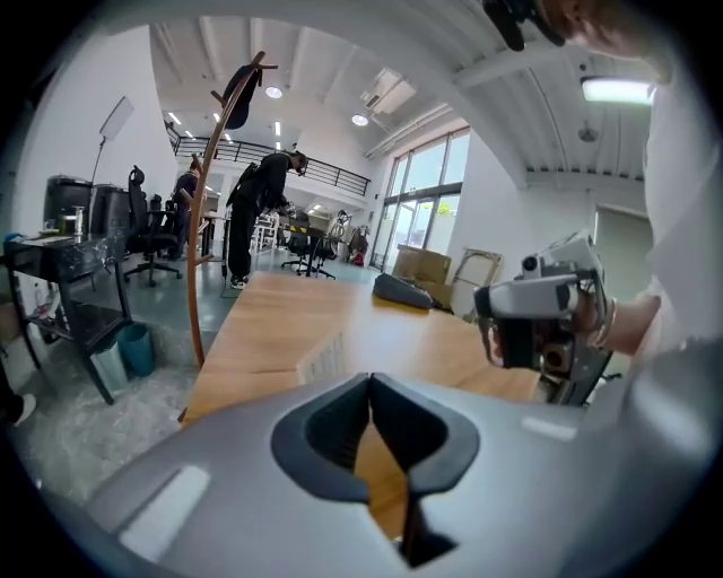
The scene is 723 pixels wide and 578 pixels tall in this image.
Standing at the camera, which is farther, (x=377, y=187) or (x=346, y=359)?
(x=377, y=187)

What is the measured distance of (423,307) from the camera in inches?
34.51

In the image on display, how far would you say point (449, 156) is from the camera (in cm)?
344.1

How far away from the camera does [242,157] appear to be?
4.16 metres

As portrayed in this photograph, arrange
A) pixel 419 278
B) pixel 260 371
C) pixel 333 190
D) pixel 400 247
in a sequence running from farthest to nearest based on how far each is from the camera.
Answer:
pixel 333 190, pixel 400 247, pixel 419 278, pixel 260 371

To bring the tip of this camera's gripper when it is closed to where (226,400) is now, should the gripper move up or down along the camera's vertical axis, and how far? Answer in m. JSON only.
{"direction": "down", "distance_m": 0.102}

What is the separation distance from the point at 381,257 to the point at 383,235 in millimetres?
808

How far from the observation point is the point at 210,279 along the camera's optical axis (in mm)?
1795

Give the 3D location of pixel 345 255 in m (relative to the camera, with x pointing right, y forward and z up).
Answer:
(-0.758, 6.299, 1.241)

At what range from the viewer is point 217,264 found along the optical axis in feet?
7.91

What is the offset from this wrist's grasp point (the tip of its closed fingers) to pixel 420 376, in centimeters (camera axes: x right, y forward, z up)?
(11.2, 22.7, -13.8)

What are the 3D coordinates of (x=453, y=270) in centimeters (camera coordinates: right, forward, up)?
(165.9, 298.9, 34.5)

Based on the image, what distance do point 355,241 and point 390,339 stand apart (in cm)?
576.2

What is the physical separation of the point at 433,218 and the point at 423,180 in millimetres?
1371

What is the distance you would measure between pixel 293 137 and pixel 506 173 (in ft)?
20.81

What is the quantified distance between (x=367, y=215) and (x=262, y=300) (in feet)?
20.93

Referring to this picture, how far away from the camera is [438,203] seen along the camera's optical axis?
148.60 inches

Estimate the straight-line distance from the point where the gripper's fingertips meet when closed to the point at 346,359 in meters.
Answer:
0.26

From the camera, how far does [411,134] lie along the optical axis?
4.08m

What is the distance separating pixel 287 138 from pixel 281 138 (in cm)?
19.5

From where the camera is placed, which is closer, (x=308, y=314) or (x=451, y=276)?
(x=308, y=314)

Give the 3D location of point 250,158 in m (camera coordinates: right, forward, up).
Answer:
(-3.956, 4.343, 4.486)

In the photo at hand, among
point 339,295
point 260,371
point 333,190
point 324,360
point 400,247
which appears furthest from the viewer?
point 333,190

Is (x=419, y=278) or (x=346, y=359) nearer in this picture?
(x=346, y=359)

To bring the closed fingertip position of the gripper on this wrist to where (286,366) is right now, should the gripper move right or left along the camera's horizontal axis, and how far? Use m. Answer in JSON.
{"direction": "left", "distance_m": 0.152}

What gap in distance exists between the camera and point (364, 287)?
1022mm

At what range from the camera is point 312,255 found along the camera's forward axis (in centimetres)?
194.4
